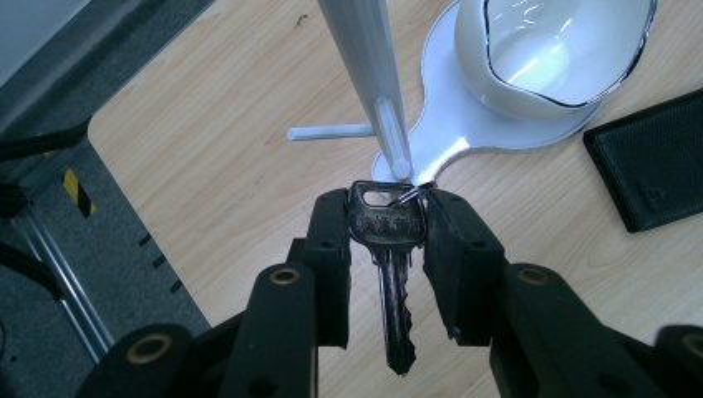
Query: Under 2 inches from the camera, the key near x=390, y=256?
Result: no
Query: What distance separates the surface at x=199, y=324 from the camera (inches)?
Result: 41.1
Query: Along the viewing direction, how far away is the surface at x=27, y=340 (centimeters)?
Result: 115.5
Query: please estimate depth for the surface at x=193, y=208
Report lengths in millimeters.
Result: 385
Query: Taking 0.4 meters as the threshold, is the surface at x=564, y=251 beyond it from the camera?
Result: no
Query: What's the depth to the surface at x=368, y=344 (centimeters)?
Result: 32.9
